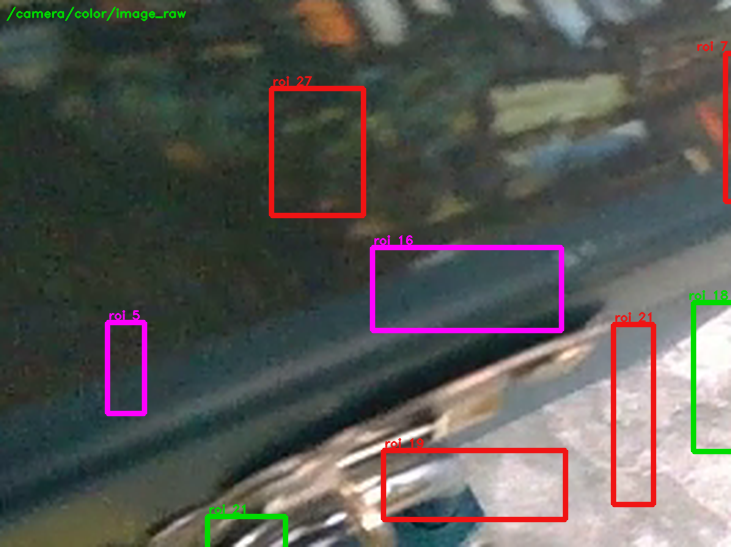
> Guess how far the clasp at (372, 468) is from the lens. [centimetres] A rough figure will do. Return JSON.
{"value_cm": 8}
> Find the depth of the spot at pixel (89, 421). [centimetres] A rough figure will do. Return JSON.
{"value_cm": 5}
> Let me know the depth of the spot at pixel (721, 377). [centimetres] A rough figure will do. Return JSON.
{"value_cm": 14}
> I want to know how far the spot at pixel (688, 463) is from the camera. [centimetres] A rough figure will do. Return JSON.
{"value_cm": 14}
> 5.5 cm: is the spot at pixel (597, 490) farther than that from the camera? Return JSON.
{"value": true}
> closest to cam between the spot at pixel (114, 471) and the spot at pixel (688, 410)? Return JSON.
{"value": "spot at pixel (114, 471)"}
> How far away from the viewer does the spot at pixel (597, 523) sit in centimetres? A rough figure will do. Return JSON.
{"value_cm": 13}
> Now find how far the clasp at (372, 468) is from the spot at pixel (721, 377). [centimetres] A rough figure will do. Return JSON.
{"value_cm": 8}
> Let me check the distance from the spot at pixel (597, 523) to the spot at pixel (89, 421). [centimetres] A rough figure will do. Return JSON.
{"value_cm": 9}
